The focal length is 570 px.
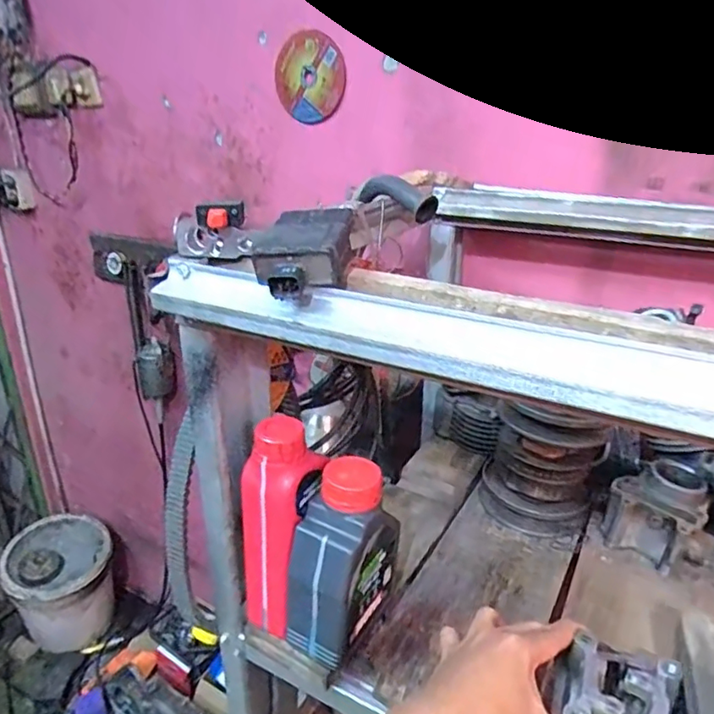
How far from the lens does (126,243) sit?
4.321 ft

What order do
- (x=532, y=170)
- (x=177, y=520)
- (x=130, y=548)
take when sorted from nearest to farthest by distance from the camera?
(x=177, y=520) < (x=532, y=170) < (x=130, y=548)

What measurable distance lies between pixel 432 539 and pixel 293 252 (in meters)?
0.471

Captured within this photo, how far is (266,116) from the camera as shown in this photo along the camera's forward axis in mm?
1052

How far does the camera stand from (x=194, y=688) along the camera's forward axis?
1546mm

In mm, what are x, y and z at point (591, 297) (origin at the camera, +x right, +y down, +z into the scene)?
(378, -96, 923)

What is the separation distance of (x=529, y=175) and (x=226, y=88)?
565 millimetres

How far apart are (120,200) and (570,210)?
986 mm

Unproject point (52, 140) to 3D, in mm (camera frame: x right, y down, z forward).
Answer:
(-685, -489, 1292)

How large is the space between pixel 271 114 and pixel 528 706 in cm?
98.0

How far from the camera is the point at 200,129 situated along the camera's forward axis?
42.58 inches

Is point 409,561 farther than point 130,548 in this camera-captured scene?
No

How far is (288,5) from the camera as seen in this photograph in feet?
3.310

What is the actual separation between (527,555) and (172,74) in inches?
39.96

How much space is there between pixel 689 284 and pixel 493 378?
667mm

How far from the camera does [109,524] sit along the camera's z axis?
5.856 ft

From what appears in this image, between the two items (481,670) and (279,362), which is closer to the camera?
(481,670)

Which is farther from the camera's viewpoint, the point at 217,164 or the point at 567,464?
the point at 217,164

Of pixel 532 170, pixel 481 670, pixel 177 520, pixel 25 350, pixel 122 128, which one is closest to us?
pixel 481 670

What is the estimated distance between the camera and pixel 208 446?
513 millimetres

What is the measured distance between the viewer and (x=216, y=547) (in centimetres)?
55.8

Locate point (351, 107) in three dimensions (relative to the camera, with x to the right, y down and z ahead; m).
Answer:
(-0.009, -0.422, 0.970)

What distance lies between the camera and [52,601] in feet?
5.185
